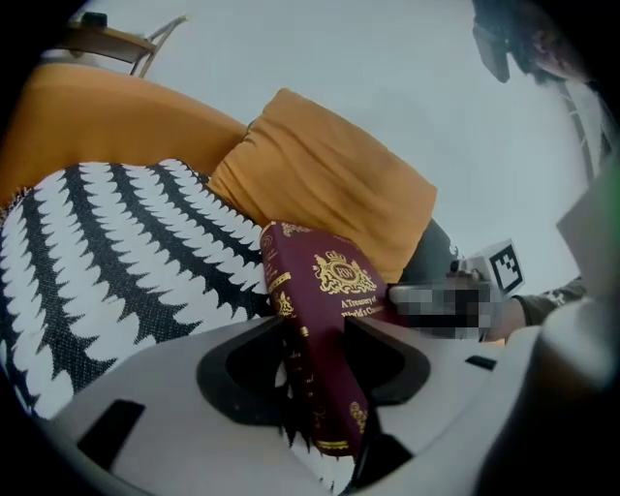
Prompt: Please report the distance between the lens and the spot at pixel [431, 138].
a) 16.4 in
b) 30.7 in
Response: a)

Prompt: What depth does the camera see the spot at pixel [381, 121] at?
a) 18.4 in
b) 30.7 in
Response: a)

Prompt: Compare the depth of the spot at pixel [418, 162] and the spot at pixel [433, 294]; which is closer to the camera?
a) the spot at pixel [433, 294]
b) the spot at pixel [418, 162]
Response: a)

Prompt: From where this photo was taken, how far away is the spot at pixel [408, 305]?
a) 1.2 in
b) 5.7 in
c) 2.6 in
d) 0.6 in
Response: b)

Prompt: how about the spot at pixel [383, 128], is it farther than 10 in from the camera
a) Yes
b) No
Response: a)

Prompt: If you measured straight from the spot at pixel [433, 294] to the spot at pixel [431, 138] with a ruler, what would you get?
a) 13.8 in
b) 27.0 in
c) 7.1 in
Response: b)

